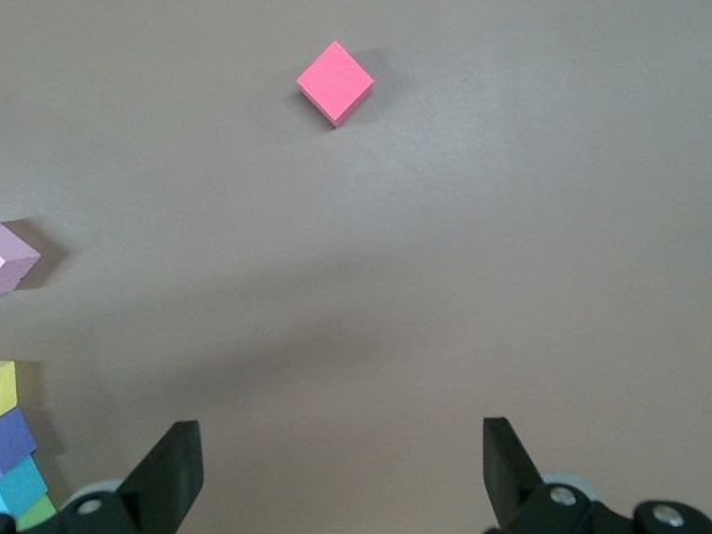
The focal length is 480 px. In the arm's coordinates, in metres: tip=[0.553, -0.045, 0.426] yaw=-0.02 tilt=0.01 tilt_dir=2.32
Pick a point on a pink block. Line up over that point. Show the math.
Pink block: pixel (336, 82)
Going straight down, the gripper lands at: (366, 261)
Offset right in the image ≈ -0.029 m
Offset up in the image ≈ 0.201 m
Image right, in the arm's axes = (cos(yaw), sin(yaw)) = (cos(-0.02), sin(-0.02)) = (1.000, -0.020)
Image up, in the arm's axes = (-sin(yaw), cos(yaw)) = (0.020, 1.000)
Move = offset right × image right + offset up × image up = -0.029 × (1.000, -0.020) + 0.201 × (0.020, 1.000) = (-0.025, 0.202) m
New position = tip + move = (0.553, -0.045) + (-0.025, 0.202) = (0.528, 0.157) m
Distance to move = √((-0.025)² + 0.202²) = 0.204 m
Lined up before moving (within 0.02 m)? 0.204 ≥ 0.02, so no
